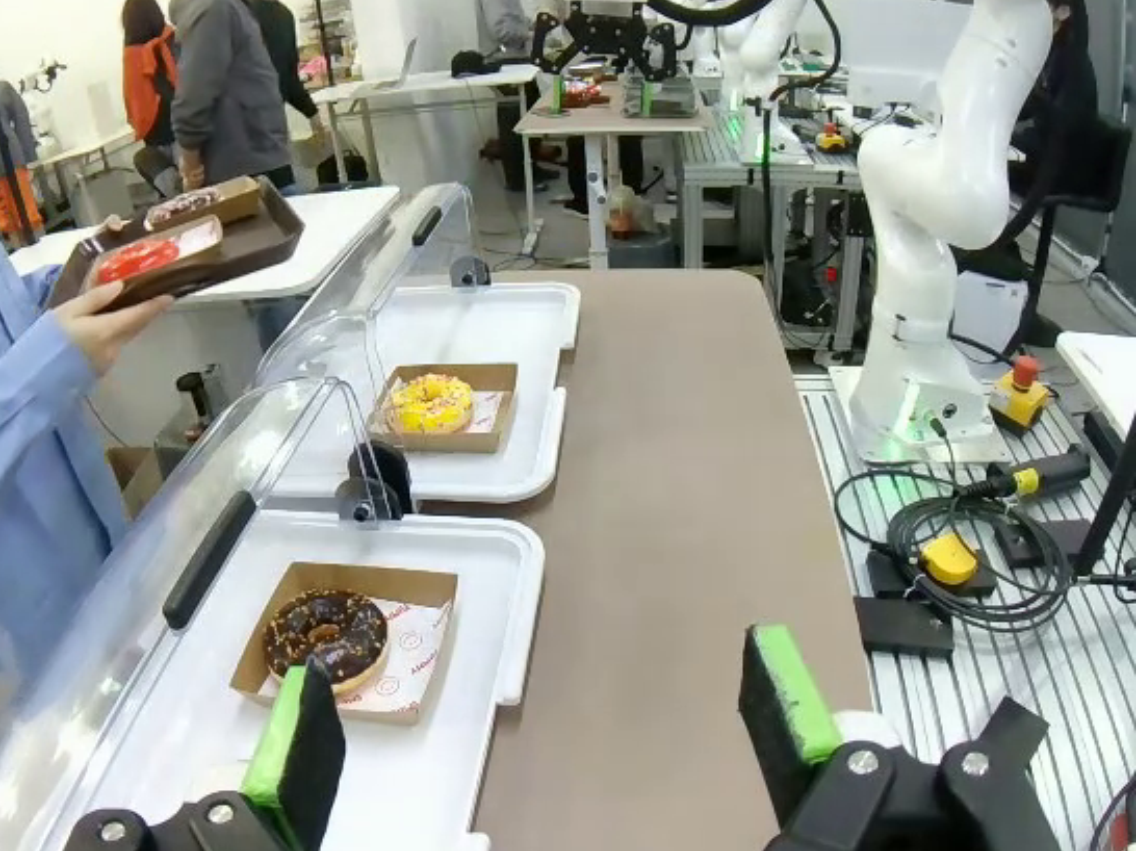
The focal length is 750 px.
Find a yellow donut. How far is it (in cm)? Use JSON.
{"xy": [435, 404], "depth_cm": 76.9}
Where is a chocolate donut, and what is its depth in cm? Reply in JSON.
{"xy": [333, 627], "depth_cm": 54.2}
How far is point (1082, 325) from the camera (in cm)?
249.2
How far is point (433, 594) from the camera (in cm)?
57.7
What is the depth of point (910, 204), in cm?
72.2
